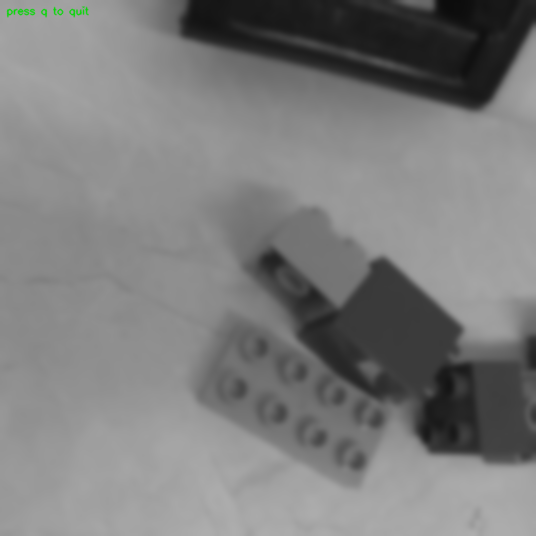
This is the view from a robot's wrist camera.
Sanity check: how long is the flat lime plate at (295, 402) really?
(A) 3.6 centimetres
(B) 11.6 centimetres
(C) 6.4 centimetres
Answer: (C)
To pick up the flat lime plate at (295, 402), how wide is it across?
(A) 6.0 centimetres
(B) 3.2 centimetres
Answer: (B)
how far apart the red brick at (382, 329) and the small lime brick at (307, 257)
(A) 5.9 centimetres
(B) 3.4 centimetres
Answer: (B)
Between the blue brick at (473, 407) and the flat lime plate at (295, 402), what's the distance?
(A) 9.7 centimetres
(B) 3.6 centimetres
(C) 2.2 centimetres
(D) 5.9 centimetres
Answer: (D)
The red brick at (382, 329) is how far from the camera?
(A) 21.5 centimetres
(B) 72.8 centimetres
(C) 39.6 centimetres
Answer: (A)
